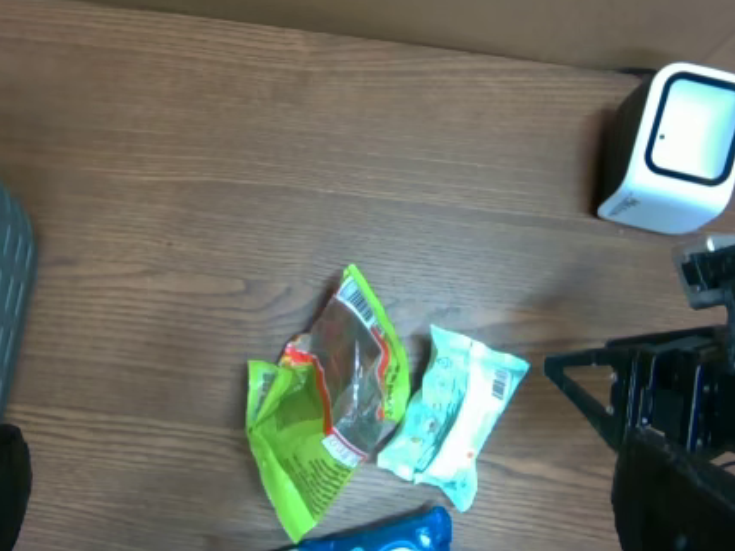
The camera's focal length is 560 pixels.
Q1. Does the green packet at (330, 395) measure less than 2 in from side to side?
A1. No.

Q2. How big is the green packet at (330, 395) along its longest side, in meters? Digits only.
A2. 0.145

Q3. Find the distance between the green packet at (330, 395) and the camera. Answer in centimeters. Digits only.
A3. 40.8

